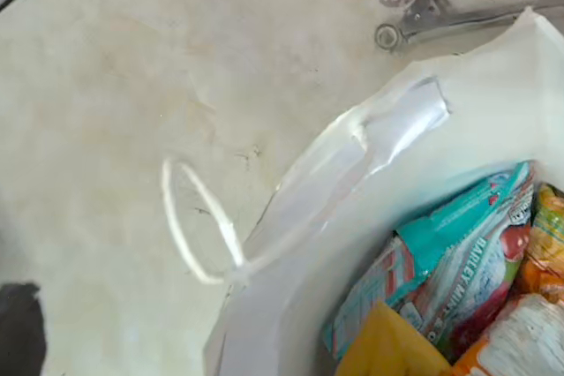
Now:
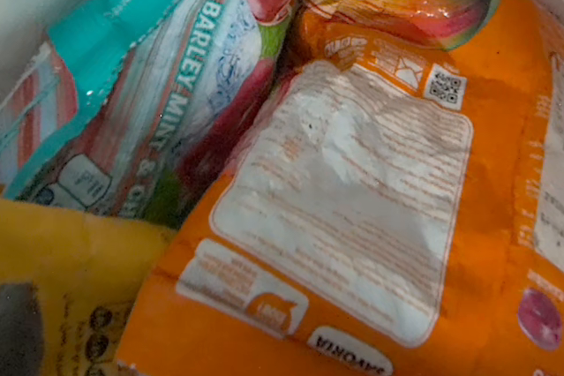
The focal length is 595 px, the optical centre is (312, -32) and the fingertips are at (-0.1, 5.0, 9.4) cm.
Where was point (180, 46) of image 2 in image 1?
[464, 258]
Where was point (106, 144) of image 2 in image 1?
[423, 300]
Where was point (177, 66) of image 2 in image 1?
[461, 269]
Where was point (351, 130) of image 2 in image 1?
[557, 339]
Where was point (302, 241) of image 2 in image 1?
out of view
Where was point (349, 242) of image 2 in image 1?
out of view
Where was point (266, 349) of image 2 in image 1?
out of view
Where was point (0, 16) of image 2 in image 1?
[379, 219]
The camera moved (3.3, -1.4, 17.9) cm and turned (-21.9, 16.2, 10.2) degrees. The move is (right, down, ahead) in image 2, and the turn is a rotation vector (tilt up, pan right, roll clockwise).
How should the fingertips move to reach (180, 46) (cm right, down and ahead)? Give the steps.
Match in image 1: (464, 258)
Lens distortion: small
With the camera's turn undone = (464, 258) rotated by (21.9, -16.2, -10.2) degrees = (309, -8)
Parallax in x = 309 - 180 = 129 px
Pixels from centre = 309 - 312 = -3 px
Depth = (focal length * move right - pixels from centre * move ahead) / parallax = (595 * 3.3 - (-3) * 17.9) / 129 = (1963.5 - (-53.7)) / 129 = 2017.2 / 129 = 15.6 cm
Right of the camera ≈ -3.5 cm
Down from the camera ≈ 1.9 cm
From the fingertips = (right, down, depth) - fingertips = (-3.5, 1.9, 15.6) - (-0.1, 5.0, 9.4) = (-3.4, -3.1, 6.2) cm
Is that point where the fingertips would close? no
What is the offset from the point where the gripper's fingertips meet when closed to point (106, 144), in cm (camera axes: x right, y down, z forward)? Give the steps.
Match in image 1: (423, 300)
Lens distortion: small
With the camera's turn undone = (423, 300) rotated by (21.9, -16.2, -10.2) degrees = (280, 33)
Parallax in x = 280 - 106 = 174 px
Pixels from centre = 280 - 312 = -32 px
Depth = (focal length * move right - pixels from centre * move ahead) / parallax = (595 * 3.3 - (-32) * 17.9) / 174 = (1963.5 - (-572.8)) / 174 = 2536.3 / 174 = 14.6 cm
Right of the camera ≈ -5.0 cm
Down from the camera ≈ 4.0 cm
From the fingertips = (right, down, depth) - fingertips = (-5.0, 4.0, 14.6) - (-0.1, 5.0, 9.4) = (-4.9, -1.0, 5.2) cm
Is that point where the fingertips would close? no
